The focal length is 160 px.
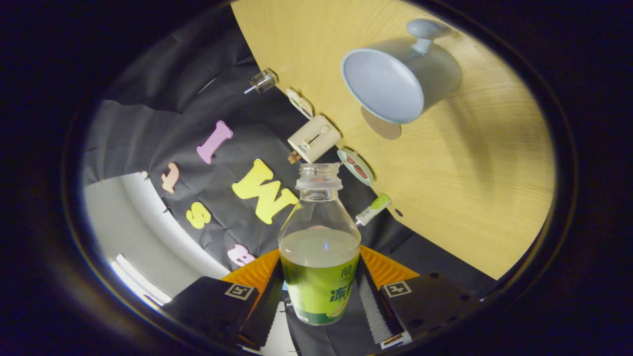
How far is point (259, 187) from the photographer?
0.883 meters

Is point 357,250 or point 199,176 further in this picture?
point 199,176

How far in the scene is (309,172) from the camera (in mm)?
111

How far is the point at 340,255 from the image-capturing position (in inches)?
3.74

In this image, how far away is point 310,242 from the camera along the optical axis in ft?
0.317

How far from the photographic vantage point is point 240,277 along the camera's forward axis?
77mm

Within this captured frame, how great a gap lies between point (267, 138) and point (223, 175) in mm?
393

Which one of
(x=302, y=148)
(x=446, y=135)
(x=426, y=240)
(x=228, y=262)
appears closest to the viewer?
(x=446, y=135)

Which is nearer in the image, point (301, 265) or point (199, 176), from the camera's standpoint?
point (301, 265)

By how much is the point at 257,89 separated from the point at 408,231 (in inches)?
46.99

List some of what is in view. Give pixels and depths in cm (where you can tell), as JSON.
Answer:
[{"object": "cup", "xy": [395, 79]}, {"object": "table", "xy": [470, 173]}, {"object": "bottle", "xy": [320, 247], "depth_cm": 9.5}]

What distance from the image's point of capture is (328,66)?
239 millimetres

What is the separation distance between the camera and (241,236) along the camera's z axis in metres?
0.969

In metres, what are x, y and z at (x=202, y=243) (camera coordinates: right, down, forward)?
(-1.048, 0.625, 0.998)

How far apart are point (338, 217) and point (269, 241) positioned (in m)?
1.032

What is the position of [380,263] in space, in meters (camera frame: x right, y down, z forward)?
(0.045, 0.071, 0.098)

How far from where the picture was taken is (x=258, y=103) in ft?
2.485

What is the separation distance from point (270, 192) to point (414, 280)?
89.6cm
